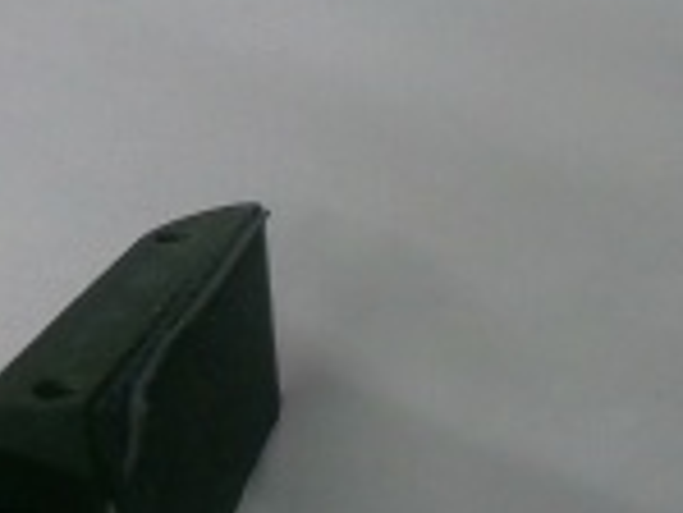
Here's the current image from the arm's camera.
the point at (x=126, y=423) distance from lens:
6.7 centimeters
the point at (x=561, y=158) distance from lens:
11.6 centimeters
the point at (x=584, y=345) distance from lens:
10.6 centimeters
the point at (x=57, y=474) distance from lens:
6.5 centimeters
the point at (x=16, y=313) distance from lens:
11.8 centimeters
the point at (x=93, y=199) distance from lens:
12.4 centimeters
